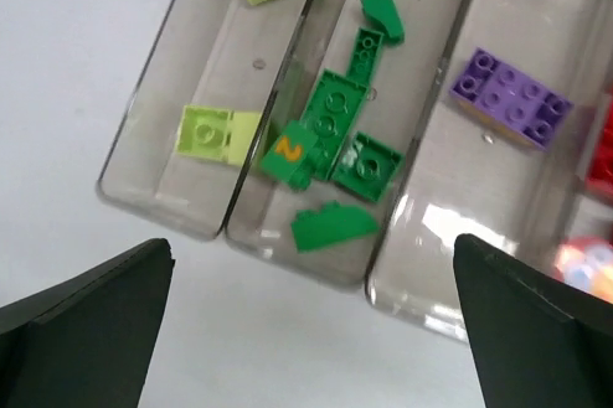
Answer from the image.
The Euclidean distance from the gripper fingertips to the containers near [290, 71] is 5.7 inches.
